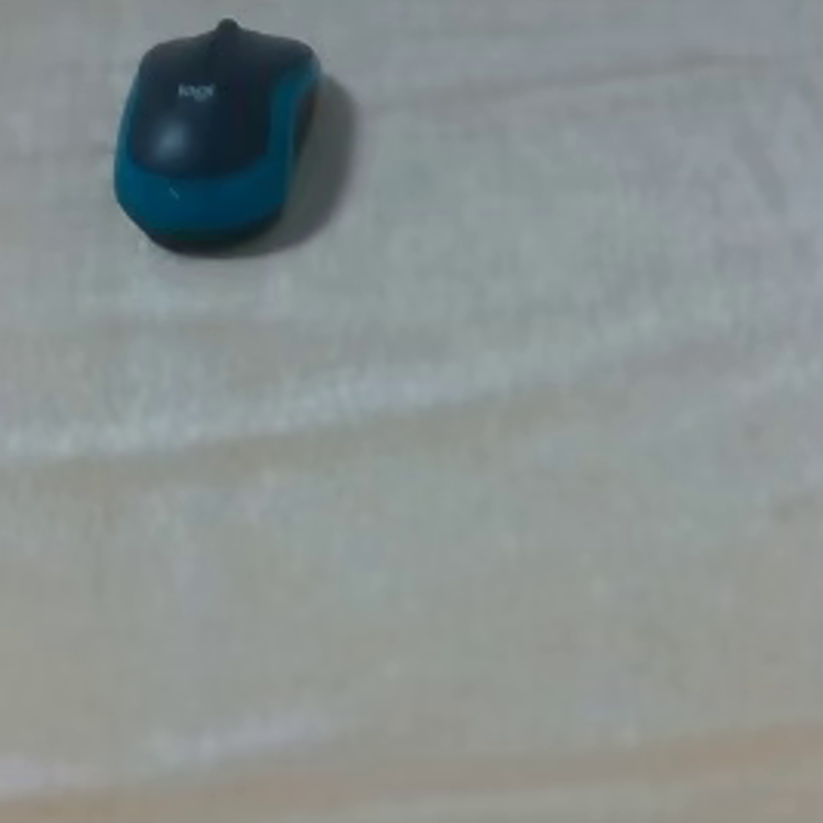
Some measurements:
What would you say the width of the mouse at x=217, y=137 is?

~5.3 cm

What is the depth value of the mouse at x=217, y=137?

~54.6 cm

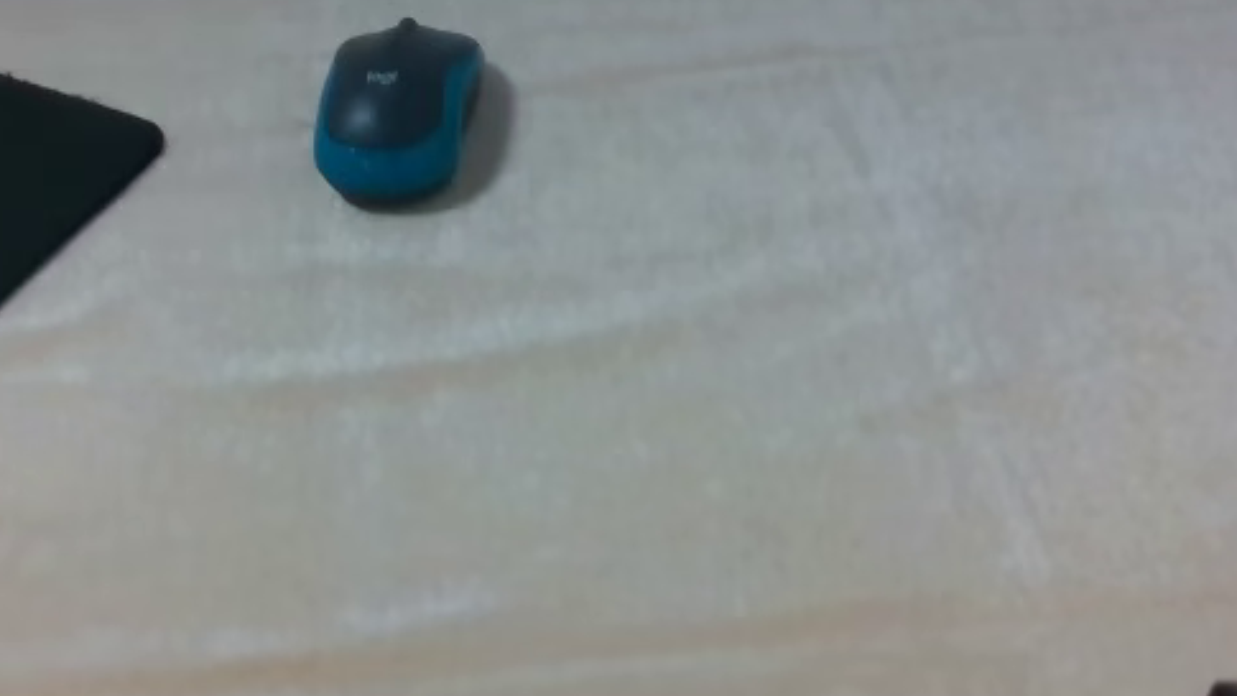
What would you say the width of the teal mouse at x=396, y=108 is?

~5.3 cm

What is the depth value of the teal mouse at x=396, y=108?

~54.7 cm

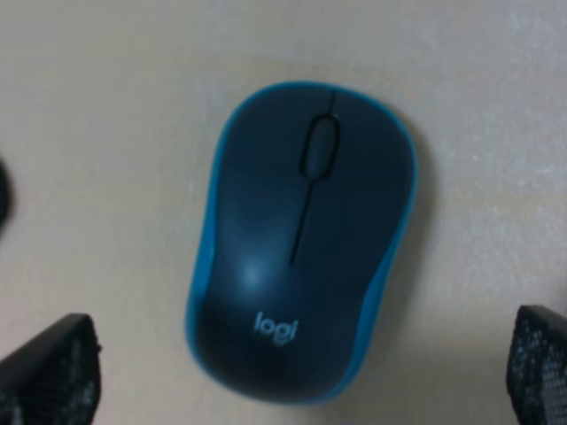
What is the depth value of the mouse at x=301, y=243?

~14.8 cm

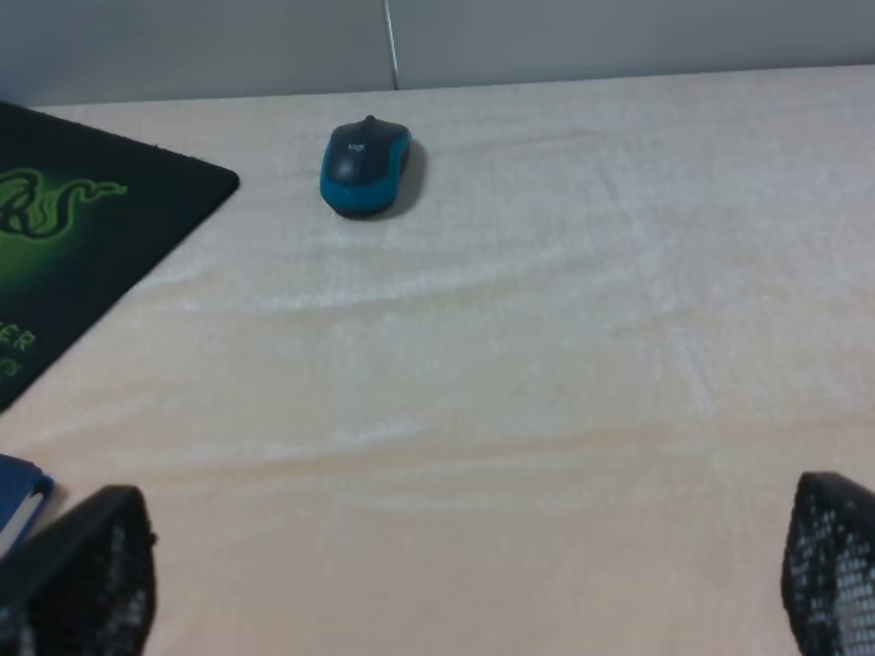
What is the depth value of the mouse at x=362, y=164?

~54.6 cm

